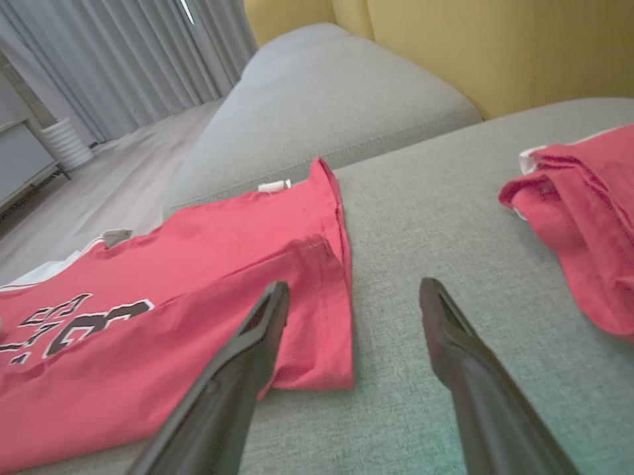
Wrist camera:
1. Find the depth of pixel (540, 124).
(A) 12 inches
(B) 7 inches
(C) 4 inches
(A) 12 inches
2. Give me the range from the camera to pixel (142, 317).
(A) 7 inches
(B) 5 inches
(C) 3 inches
(A) 7 inches
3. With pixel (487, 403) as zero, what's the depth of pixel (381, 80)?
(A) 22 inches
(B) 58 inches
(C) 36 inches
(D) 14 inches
(A) 22 inches
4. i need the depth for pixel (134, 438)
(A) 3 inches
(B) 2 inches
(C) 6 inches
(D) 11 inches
(C) 6 inches
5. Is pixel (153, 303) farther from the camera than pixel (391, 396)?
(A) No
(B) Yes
(B) Yes
